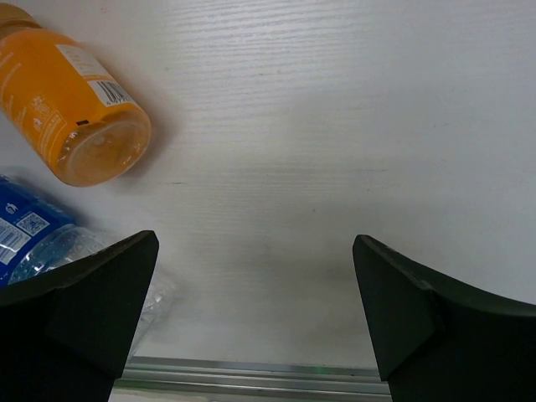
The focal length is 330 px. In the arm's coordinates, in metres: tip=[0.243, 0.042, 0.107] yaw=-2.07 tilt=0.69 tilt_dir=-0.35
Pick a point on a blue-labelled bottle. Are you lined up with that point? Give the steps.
Blue-labelled bottle: pixel (25, 239)
Where the gripper would land, going straight down: (276, 202)
Error right in the picture ≈ -0.156 m
Error up in the picture ≈ -0.018 m
Picture right, in the arm's axes = (cos(yaw), sin(yaw)) = (cos(-2.07), sin(-2.07)) = (-0.479, -0.878)
Picture up, in the arm's axes = (-sin(yaw), cos(yaw)) = (0.878, -0.479)
Move = error right × picture right + error up × picture up = -0.156 × (-0.479, -0.878) + (-0.018) × (0.878, -0.479) = (0.059, 0.146) m
Goal = tip + move = (0.243, 0.042) + (0.059, 0.146) = (0.302, 0.188) m
Length of the move = √(0.059² + 0.146²) = 0.157 m
Lined up (within 0.02 m)? 0.157 ≥ 0.02, so no
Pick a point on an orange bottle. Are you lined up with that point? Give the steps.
Orange bottle: pixel (71, 110)
Where the gripper would land, going straight down: (276, 202)
Error right in the picture ≈ -0.100 m
Error up in the picture ≈ 0.060 m
Picture right, in the arm's axes = (cos(yaw), sin(yaw)) = (cos(-2.07), sin(-2.07)) = (-0.479, -0.878)
Picture up, in the arm's axes = (-sin(yaw), cos(yaw)) = (0.878, -0.479)
Move = error right × picture right + error up × picture up = -0.100 × (-0.479, -0.878) + 0.060 × (0.878, -0.479) = (0.101, 0.059) m
Goal = tip + move = (0.243, 0.042) + (0.101, 0.059) = (0.344, 0.101) m
Length of the move = √(0.101² + 0.059²) = 0.117 m
Lined up (within 0.02 m)? 0.117 ≥ 0.02, so no
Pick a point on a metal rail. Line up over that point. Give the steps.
Metal rail: pixel (252, 372)
Where the gripper would land, going straight down: (276, 202)
Error right in the picture ≈ -0.021 m
Error up in the picture ≈ -0.152 m
Picture right, in the arm's axes = (cos(yaw), sin(yaw)) = (cos(-2.07), sin(-2.07)) = (-0.479, -0.878)
Picture up, in the arm's axes = (-sin(yaw), cos(yaw)) = (0.878, -0.479)
Move = error right × picture right + error up × picture up = -0.021 × (-0.479, -0.878) + (-0.152) × (0.878, -0.479) = (-0.123, 0.091) m
Goal = tip + move = (0.243, 0.042) + (-0.123, 0.091) = (0.120, 0.133) m
Length of the move = √((-0.123)² + 0.091²) = 0.153 m
Lined up before the move (within 0.02 m)? 0.153 ≥ 0.02, so no
